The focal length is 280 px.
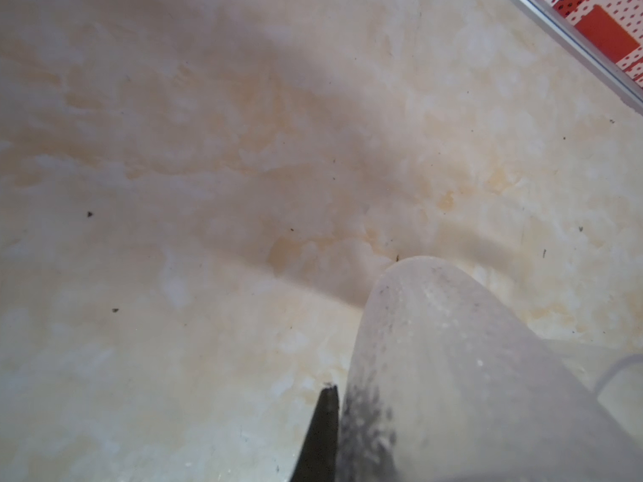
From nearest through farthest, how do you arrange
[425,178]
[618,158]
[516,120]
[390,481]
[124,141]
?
1. [390,481]
2. [124,141]
3. [425,178]
4. [516,120]
5. [618,158]

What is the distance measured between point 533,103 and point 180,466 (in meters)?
0.319

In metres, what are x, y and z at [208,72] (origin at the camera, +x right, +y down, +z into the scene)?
(-0.057, -0.081, 0.152)

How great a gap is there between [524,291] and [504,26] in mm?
191

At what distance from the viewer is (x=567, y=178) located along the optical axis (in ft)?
0.724

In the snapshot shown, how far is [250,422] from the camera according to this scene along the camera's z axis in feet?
0.489

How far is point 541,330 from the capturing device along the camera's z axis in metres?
0.205

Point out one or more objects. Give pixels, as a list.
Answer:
- frosted glass [460, 365]

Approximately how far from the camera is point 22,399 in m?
0.127

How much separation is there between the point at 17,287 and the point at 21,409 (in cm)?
4.7

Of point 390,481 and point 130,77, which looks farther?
point 130,77

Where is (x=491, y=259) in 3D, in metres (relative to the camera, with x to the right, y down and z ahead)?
(0.123, 0.013, 0.195)

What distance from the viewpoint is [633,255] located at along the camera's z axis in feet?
0.787

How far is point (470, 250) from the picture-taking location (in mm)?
191

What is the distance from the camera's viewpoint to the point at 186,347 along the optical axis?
14.3 cm

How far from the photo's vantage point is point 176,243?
0.144 metres

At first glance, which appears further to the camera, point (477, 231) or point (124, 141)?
point (477, 231)

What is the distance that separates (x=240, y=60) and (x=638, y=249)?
1.190ft
